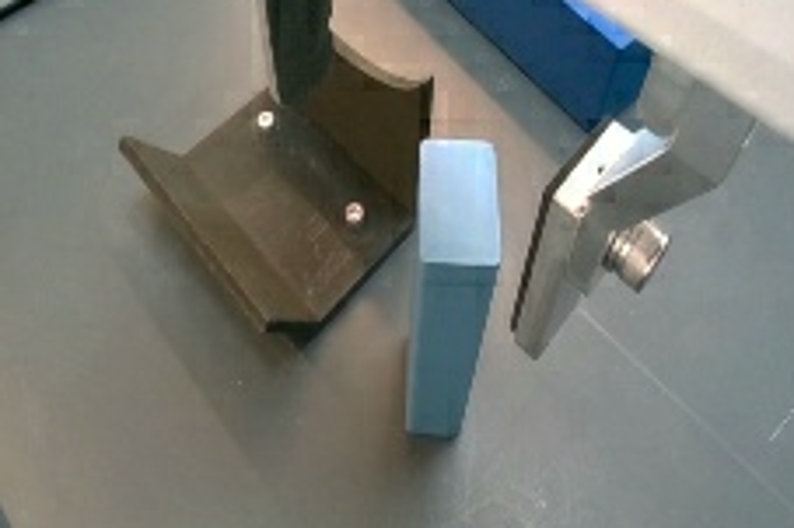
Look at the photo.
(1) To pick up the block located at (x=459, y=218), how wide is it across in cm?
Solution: 2.5 cm
